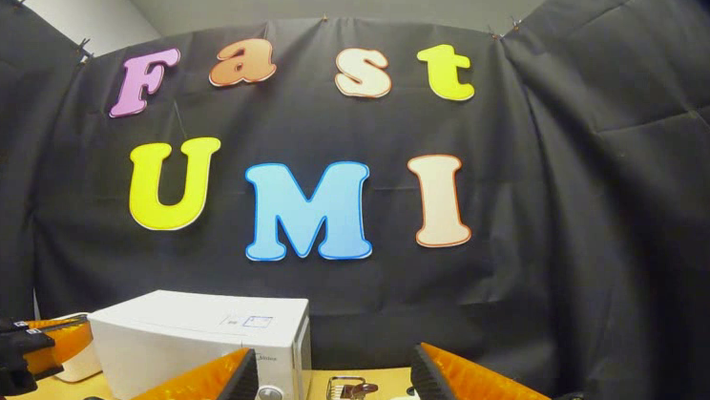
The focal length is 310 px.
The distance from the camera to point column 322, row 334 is 76 centimetres.
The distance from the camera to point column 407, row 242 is 84 centimetres.
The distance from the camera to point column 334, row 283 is 80 centimetres.
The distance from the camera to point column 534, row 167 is 84 centimetres.
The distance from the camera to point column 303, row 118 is 88 centimetres.
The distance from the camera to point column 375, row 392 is 58 centimetres.
